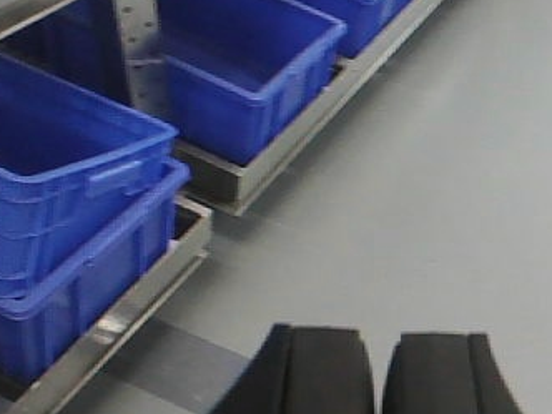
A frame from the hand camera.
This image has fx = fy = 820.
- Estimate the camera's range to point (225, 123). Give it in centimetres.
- That's 132 centimetres.
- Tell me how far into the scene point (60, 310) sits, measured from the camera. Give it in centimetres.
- It's about 106 centimetres away.
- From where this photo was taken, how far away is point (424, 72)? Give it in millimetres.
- About 2175 millimetres from the camera.
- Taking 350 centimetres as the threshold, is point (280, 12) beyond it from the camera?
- no
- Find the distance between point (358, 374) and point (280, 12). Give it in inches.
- The distance is about 60 inches.
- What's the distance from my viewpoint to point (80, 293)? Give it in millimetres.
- The camera is 1076 millimetres from point (80, 293).
